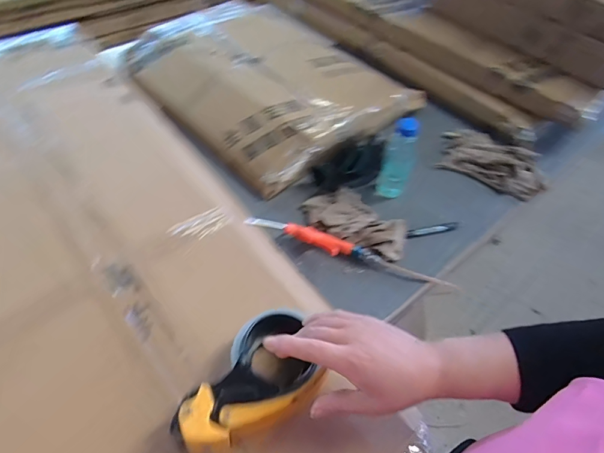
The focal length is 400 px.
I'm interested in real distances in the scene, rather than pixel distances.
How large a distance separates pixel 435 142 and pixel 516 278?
2.987 ft

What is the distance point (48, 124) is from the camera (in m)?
0.731

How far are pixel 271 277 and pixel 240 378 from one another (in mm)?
166

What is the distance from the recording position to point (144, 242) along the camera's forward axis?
22.36 inches

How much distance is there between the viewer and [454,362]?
0.357 metres

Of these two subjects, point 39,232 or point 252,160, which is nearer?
point 39,232

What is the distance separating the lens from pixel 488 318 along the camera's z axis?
4.975 feet

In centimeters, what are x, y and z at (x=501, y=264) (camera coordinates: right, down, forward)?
(86.4, 16.3, 166.4)

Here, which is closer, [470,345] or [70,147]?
[470,345]

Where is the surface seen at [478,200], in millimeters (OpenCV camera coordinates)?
(429, -62, 939)

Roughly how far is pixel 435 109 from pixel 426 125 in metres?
0.080

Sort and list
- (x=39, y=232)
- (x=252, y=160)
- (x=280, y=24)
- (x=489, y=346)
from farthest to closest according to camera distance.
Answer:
(x=280, y=24) > (x=252, y=160) > (x=39, y=232) > (x=489, y=346)

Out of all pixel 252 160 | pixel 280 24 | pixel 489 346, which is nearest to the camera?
pixel 489 346

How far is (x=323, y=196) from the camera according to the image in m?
0.925

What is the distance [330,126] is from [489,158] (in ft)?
1.393

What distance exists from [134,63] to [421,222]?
931 mm

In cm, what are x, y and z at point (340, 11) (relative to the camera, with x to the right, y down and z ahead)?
(12.8, -70.0, 128.9)

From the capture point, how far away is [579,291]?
5.338ft

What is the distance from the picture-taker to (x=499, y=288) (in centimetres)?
161.2

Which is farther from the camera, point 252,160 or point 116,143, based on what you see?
point 252,160

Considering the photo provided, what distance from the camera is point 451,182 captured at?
0.954 metres

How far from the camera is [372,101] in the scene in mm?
1164

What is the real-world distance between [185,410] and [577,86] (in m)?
1.297
